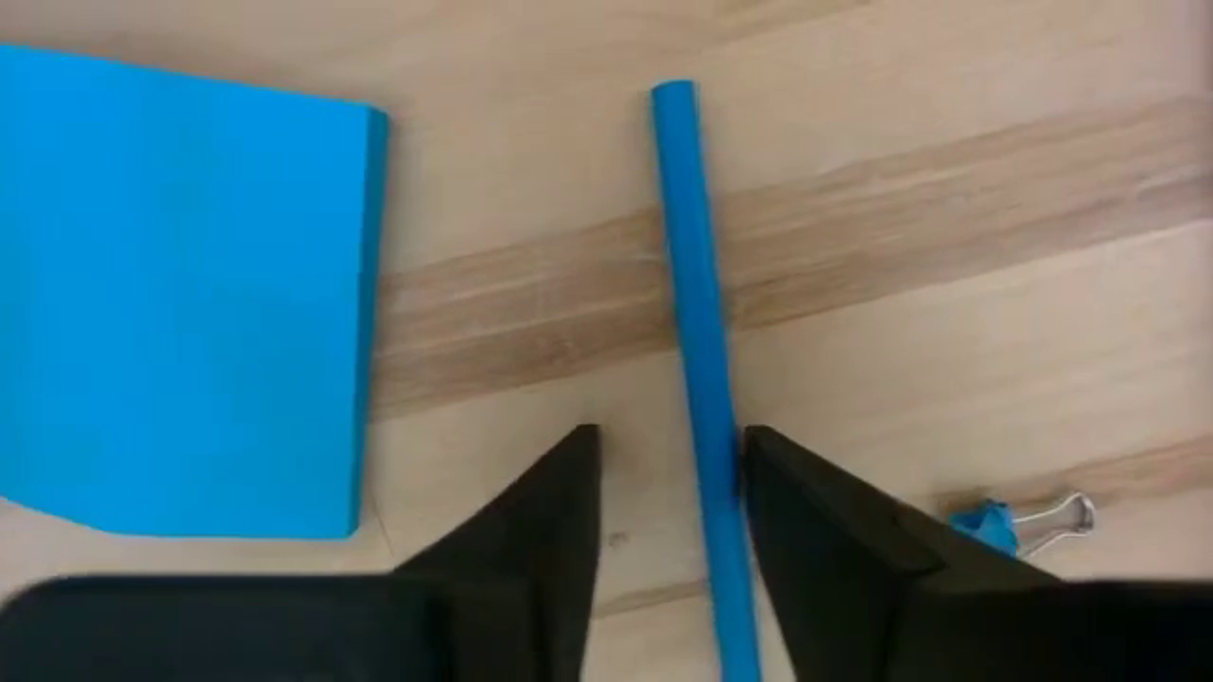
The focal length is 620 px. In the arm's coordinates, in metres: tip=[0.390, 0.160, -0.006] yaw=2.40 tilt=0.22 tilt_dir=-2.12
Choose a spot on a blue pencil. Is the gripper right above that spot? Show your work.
Blue pencil: at (700, 341)
Spot straight below the gripper: (669, 448)
Gap right in the picture ≈ 0.004 m
Gap up in the picture ≈ 0.020 m
Picture right, in the arm's axes = (cos(yaw), sin(yaw)) = (cos(2.40), sin(2.40)) = (-0.737, 0.675)
Picture up, in the arm's axes = (-sin(yaw), cos(yaw)) = (-0.675, -0.737)
Move = gap right × picture right + gap up × picture up = 0.004 × (-0.737, 0.675) + 0.020 × (-0.675, -0.737) = (-0.016, -0.012) m
Goal = tip + move = (0.390, 0.160) + (-0.016, -0.012) = (0.374, 0.148) m
Distance to move = √((-0.016)² + (-0.012)²) = 0.02000 m
Lined up (within 0.02 m)? 0.02000 ≥ 0.02, so no
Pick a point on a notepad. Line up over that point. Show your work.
Notepad: at (181, 285)
Spot straight below the gripper: (669, 448)
Gap right in the picture ≈ -0.080 m
Gap up in the picture ≈ 0.030 m
Picture right, in the arm's axes = (cos(yaw), sin(yaw)) = (cos(2.40), sin(2.40)) = (-0.737, 0.675)
Picture up, in the arm's axes = (-sin(yaw), cos(yaw)) = (-0.675, -0.737)
Move = gap right × picture right + gap up × picture up = -0.080 × (-0.737, 0.675) + 0.030 × (-0.675, -0.737) = (0.039, -0.076) m
Goal = tip + move = (0.390, 0.160) + (0.039, -0.076) = (0.429, 0.084) m
Distance to move = √(0.039² + (-0.076)²) = 0.085 m
Lined up to begin with (within 0.02 m)? 0.085 ≥ 0.02, so no
